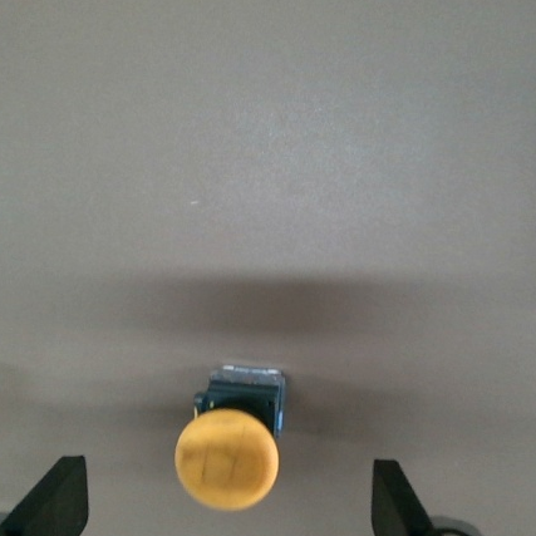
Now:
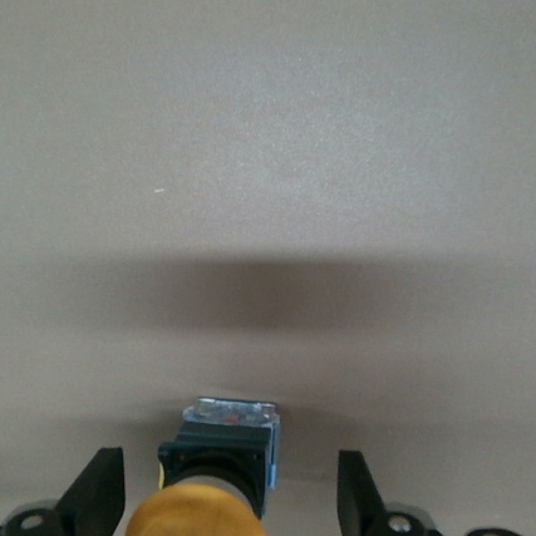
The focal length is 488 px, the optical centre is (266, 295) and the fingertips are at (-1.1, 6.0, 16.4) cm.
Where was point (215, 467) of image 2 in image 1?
[238, 405]
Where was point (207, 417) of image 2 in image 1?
[229, 378]
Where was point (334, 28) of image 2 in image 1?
[331, 81]
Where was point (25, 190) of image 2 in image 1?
[89, 200]
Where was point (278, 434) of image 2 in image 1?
[284, 392]
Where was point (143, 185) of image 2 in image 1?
[182, 198]
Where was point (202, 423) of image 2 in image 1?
[226, 381]
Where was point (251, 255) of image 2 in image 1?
[265, 254]
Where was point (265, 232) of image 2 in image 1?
[275, 236]
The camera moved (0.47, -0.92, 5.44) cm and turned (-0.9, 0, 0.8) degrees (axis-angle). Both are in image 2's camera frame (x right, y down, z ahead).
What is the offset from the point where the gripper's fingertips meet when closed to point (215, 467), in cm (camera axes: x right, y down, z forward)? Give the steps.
Match in image 1: (238, 405)
Lens distortion: small
Without the rotation = (238, 405) rotated by (0.9, 0, -0.8) degrees = (240, 397)
Disparity in y = 397 - 467 = -70 px
Pixels from centre = 397 - 295 = 102 px
Depth = (focal length · move down - pixels from centre · move ahead) / disparity = (488 · (-0.92) - 102 · 5.44) / (-70) = (-448.96 - 554.88) / (-70) = -1003.84 / (-70) = 14.3 cm
Right of the camera = (x - centre x) · depth / focal length = (215 - 266) · 14.3 / 488 = -1.5 cm
Down from the camera = (y - centre y) · depth / focal length = (467 - 295) · 14.3 / 488 = 5.0 cm
From the fingertips = (right, down, depth) - fingertips = (-1.5, 5.0, 14.3) - (-1.1, 6.0, 16.4) = (-0.4, -1.0, -2.1) cm
Would the fingertips close on that exact spot? maybe
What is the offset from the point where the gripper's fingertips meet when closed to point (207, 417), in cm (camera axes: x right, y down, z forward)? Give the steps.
Match in image 1: (229, 378)
Lens distortion: small
Without the rotation = (229, 378) rotated by (0.9, 0, -0.8) degrees = (230, 371)
Disparity in y = 371 - 417 = -46 px
Pixels from centre = 371 - 295 = 76 px
Depth = (focal length · move down - pixels from centre · move ahead) / disparity = (488 · (-0.92) - 76 · 5.44) / (-46) = (-448.96 - 413.44) / (-46) = -862.4 / (-46) = 18.7 cm
Right of the camera = (x - centre x) · depth / focal length = (207 - 266) · 18.7 / 488 = -2.3 cm
Down from the camera = (y - centre y) · depth / focal length = (417 - 295) · 18.7 / 488 = 4.7 cm
From the fingertips = (right, down, depth) - fingertips = (-2.3, 4.7, 18.7) - (-1.1, 6.0, 16.4) = (-1.2, -1.3, 2.3) cm
Would the fingertips close on that exact spot? no
